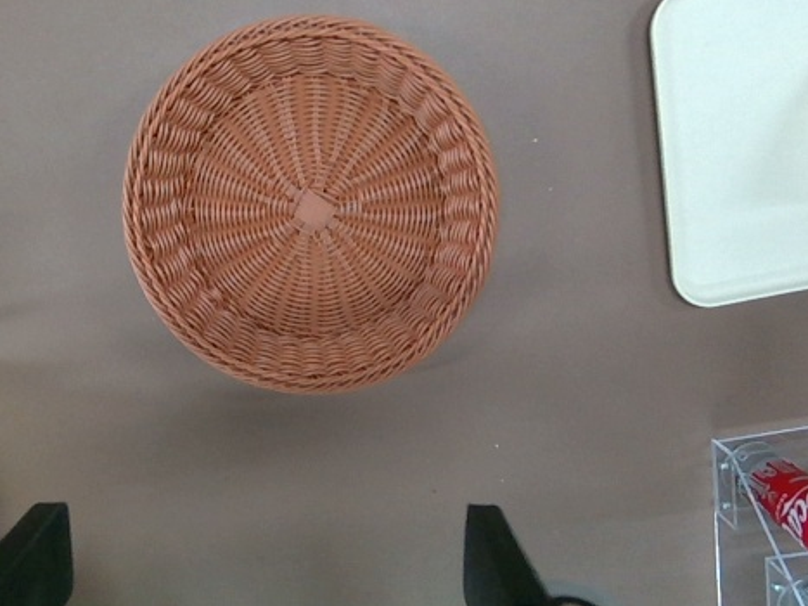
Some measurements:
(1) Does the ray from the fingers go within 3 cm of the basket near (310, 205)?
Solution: no
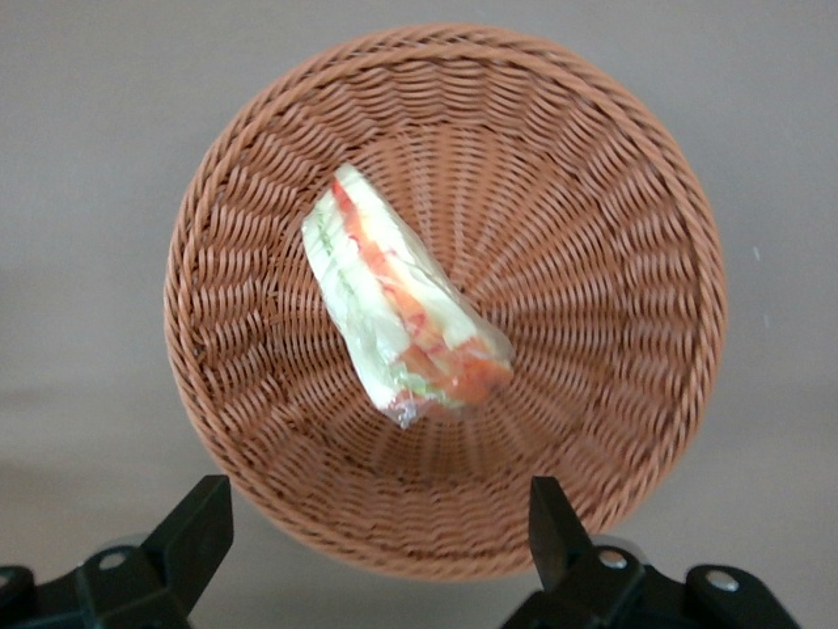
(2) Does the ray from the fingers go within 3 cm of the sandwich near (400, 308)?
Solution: no
